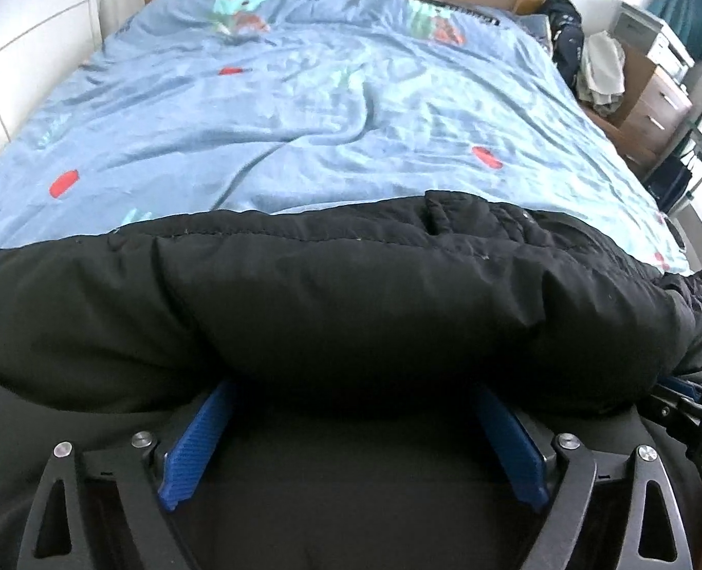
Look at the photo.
(1) Tell me the depth offset from the point at (349, 124) to the point at (593, 138). Use a full sentence.
Solution: The depth gap between the point at (349, 124) and the farther point at (593, 138) is 7.4 inches.
(2) Could you tell me how far apart the point at (593, 138) and the point at (491, 46) really are? Use a full sentence.
Solution: The distance from the point at (593, 138) to the point at (491, 46) is 15.5 inches.
(3) In this image, which is closer: the point at (194, 301) or the point at (302, 35)? Use a full sentence.
Solution: Of the point at (194, 301) and the point at (302, 35), the camera is closer to the point at (194, 301).
(4) Depth estimate for the point at (332, 113), please. Use a full sentence.
Solution: Along the camera's viewing axis, the point at (332, 113) is 13.7 inches out.
(5) If you measured straight from the point at (488, 422) to the point at (349, 124) with a ruler, what would you get? Use a full sentence.
Solution: Measured in 3D, the distance from the point at (488, 422) to the point at (349, 124) is 13.5 inches.
(6) Need depth of the point at (488, 422) from the camera. Use a full sentence.
Solution: The distance from the camera to the point at (488, 422) is 3.9 inches.
